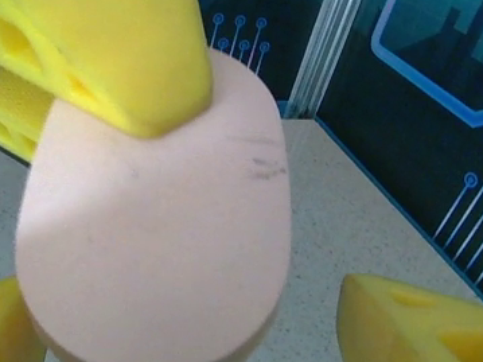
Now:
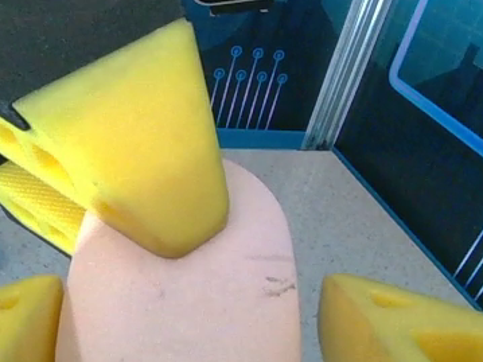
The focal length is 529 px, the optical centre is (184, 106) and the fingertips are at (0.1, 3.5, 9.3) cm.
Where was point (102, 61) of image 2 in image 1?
out of view
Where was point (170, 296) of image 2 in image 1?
[145, 176]
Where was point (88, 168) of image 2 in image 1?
[52, 33]
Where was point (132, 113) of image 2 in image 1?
out of view
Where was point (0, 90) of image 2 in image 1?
out of view
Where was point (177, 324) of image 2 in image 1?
[153, 205]
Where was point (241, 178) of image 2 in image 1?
[225, 61]
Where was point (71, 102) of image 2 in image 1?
out of view
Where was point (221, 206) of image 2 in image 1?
[203, 80]
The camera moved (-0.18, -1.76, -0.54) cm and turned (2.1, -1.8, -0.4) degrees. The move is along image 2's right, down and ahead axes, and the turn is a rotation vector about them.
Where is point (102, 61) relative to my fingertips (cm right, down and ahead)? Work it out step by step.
Match in image 1: out of view, so can't triangulate
Estimated depth ≈ 9.0 cm
Right of the camera = (x − centre x) × depth ÷ focal length = (102 − 184) × 9.0 ÷ 529 = -1.4 cm
Down from the camera = (y − centre y) × depth ÷ focal length = (61 − 106) × 9.0 ÷ 529 = -0.8 cm
From the fingertips = (right, down, depth) − fingertips = (-1.4, -0.8, 9.0) − (0.1, 3.5, 9.3) = (-1.5, -4.3, -0.3) cm
Would closing now pinch that exact spot? no
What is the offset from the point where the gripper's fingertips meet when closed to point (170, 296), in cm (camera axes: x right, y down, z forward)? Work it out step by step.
Match in image 1: (145, 176)
Lens distortion: small
Without the rotation = (145, 176) rotated by (-2.1, 1.8, 0.4) degrees = (161, 195)
Parallax in y = 195 − 296 = -101 px
Pixels from centre = 195 − 106 = 89 px
Depth = (focal length × move down − pixels from centre × move ahead) ÷ parallax = (529 × (-1.76) − 89 × (-0.54)) ÷ (-101) = (-931.04 − (-48.06)) ÷ (-101) = -882.98 ÷ (-101) = 8.7 cm
Right of the camera = (x − centre x) × depth ÷ focal length = (170 − 184) × 8.7 ÷ 529 = -0.2 cm
Down from the camera = (y − centre y) × depth ÷ focal length = (296 − 106) × 8.7 ÷ 529 = 3.1 cm
From the fingertips = (right, down, depth) − fingertips = (-0.2, 3.1, 8.7) − (0.1, 3.5, 9.3) = (-0.3, -0.4, -0.6) cm
Would closing now pinch that exact spot? yes
